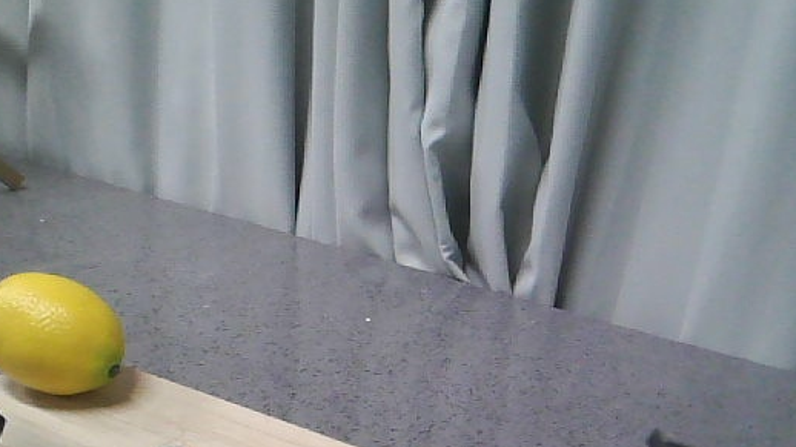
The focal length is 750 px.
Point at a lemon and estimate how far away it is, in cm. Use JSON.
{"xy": [54, 337], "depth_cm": 40.5}
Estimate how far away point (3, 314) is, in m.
0.408
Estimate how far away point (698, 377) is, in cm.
59.1
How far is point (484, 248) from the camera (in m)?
0.693
